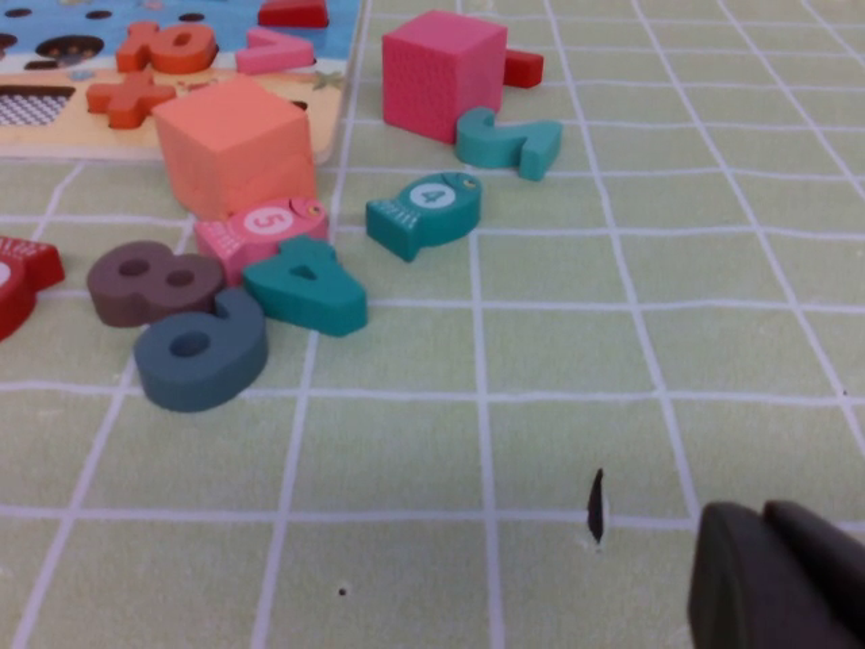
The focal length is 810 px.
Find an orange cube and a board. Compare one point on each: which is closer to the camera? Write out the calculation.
Orange cube: at (235, 142), depth ≈ 25.3 cm
Board: at (58, 43), depth ≈ 38.4 cm
Comparison: 25.3 < 38.4
Closer to the camera: orange cube
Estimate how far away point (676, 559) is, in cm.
18.8
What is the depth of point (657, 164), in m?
0.327
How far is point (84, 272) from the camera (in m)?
0.264
